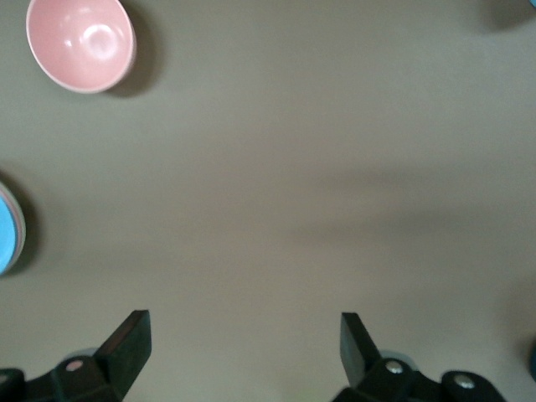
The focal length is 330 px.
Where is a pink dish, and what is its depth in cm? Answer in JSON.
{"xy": [80, 39], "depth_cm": 45.5}
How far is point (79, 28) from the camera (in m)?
0.450
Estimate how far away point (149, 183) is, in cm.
51.4
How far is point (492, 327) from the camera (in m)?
0.568
